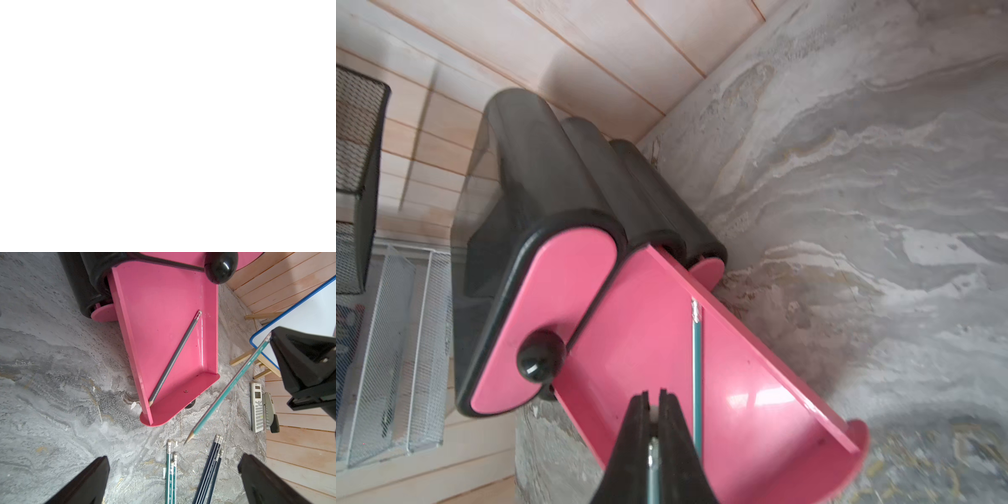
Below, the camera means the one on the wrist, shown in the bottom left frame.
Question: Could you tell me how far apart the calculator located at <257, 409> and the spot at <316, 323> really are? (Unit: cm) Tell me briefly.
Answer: Straight line: 29.3 centimeters.

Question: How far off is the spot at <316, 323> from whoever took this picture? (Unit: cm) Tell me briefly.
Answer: That's 31.0 centimeters.

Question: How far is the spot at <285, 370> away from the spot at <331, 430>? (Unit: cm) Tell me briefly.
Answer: Estimated: 57.1 centimeters.

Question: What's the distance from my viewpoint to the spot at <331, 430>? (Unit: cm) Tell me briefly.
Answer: About 47.5 centimeters.

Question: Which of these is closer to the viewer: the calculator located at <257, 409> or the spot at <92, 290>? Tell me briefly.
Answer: The spot at <92, 290> sits closer.

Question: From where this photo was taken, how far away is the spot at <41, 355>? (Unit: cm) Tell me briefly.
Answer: Maybe 16.7 centimeters.

